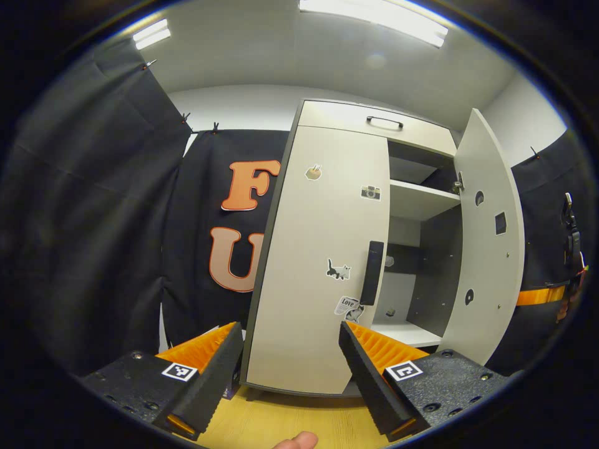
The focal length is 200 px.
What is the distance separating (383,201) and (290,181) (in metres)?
0.22

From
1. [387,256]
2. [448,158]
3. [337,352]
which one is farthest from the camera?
[387,256]

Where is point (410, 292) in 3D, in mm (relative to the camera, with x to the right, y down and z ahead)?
(421, 287, 631)

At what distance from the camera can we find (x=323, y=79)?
5.203 feet

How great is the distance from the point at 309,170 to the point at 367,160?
153 mm

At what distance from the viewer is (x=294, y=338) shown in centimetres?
36.1

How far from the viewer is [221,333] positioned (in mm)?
115

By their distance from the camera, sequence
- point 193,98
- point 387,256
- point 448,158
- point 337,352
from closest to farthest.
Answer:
point 337,352, point 448,158, point 387,256, point 193,98

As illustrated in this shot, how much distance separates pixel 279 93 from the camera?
1.60m

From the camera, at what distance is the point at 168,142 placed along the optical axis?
0.77m

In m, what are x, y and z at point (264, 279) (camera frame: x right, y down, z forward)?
(-0.070, 0.129, 0.390)

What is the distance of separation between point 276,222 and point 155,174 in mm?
710

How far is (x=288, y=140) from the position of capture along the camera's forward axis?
1.603 ft

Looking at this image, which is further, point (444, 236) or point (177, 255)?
point (177, 255)

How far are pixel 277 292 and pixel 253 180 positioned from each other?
68.7 centimetres

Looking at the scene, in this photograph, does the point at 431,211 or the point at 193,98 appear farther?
the point at 193,98

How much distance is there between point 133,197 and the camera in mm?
586

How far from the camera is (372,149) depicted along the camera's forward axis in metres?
0.47

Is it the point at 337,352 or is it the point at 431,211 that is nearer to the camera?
the point at 337,352

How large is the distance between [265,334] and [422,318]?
50.8cm

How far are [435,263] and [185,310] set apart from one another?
106.9 cm

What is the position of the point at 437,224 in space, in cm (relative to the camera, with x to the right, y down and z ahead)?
(46.2, -0.3, 55.3)

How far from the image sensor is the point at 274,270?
0.40 m
